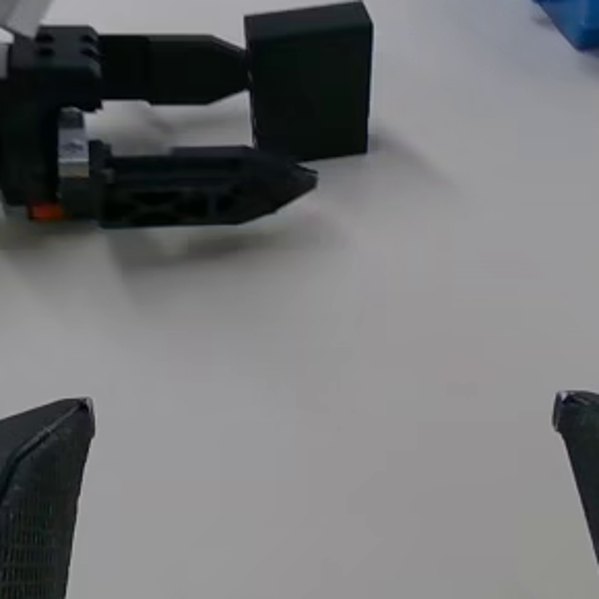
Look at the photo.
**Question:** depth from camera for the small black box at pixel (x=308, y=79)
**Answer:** 30.3 cm.

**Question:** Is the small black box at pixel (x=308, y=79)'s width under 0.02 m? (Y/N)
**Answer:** N.

